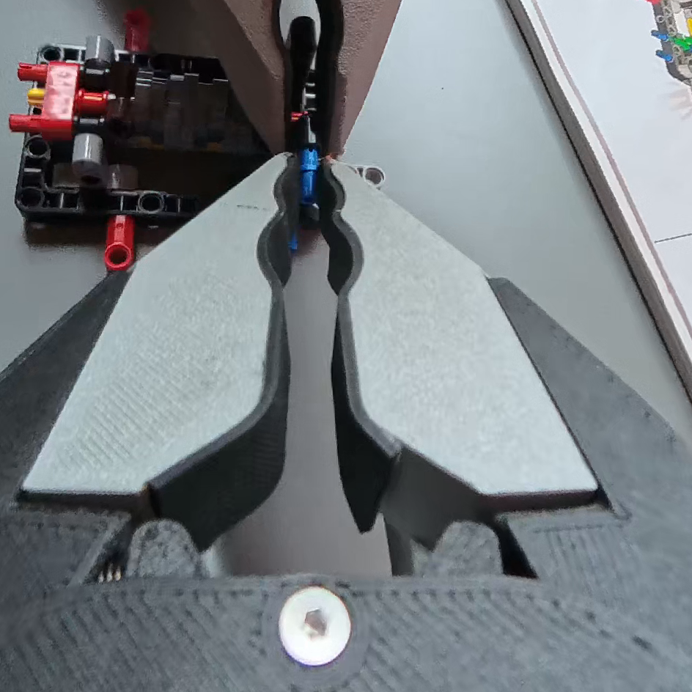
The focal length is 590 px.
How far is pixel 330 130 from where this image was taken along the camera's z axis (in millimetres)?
143

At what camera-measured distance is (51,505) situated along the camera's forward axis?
67 mm

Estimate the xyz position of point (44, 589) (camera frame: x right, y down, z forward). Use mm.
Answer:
(-29, 22, 60)

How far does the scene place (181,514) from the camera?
0.070 meters

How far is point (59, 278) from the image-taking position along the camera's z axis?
16.0 centimetres

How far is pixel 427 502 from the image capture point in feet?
0.240

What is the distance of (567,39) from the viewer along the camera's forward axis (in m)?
0.210

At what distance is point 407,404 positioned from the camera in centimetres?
7.8

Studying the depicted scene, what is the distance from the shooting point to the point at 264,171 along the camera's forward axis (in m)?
0.119

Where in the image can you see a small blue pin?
(307, 177)

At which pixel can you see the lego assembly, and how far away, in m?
(126, 125), 0.152 m
